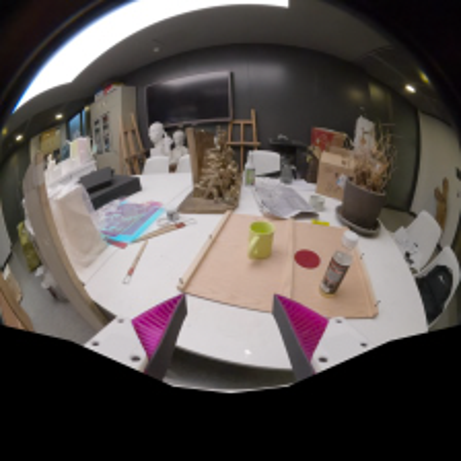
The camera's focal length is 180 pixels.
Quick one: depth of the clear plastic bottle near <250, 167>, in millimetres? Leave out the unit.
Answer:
1028
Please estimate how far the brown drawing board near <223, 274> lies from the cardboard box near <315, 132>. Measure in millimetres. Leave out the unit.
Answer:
2161
